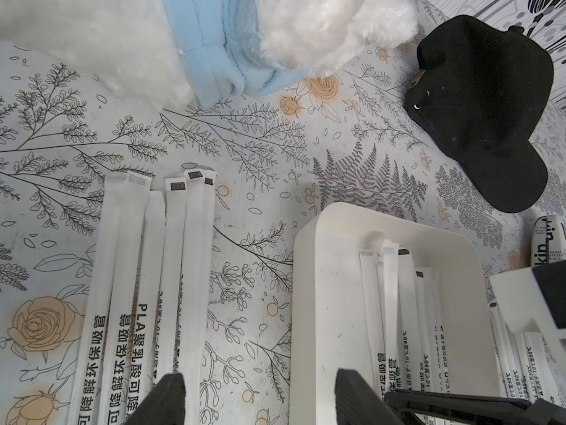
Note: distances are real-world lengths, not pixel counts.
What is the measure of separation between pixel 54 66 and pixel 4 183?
7.8cm

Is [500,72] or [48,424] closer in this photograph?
[48,424]

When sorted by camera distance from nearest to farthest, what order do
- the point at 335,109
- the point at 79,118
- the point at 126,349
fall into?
the point at 126,349
the point at 79,118
the point at 335,109

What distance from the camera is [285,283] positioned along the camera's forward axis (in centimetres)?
21.6

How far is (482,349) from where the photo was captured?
259mm

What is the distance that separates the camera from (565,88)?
0.617 meters

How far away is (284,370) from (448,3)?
21.61 inches

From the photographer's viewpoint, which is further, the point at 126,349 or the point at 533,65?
the point at 533,65

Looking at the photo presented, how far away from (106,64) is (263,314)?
16.6 cm

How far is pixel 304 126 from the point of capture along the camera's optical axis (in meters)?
0.267

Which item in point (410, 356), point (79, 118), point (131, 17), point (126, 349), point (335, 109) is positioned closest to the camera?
point (131, 17)

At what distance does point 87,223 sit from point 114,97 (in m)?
0.083

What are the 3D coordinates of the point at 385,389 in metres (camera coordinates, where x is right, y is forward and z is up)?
(0.080, 0.231, -0.132)

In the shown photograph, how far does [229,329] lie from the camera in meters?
0.186

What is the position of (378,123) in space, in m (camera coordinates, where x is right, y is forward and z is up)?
(0.101, 0.323, 0.089)

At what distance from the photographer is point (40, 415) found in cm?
12.6

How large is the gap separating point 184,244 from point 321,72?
0.533 feet

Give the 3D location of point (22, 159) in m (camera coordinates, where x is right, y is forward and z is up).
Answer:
(-0.149, 0.149, 0.029)

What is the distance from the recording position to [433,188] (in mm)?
344

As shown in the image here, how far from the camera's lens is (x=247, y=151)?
229 mm

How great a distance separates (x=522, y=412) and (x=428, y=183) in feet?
0.749

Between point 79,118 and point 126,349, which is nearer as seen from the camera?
point 126,349

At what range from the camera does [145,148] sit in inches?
7.37
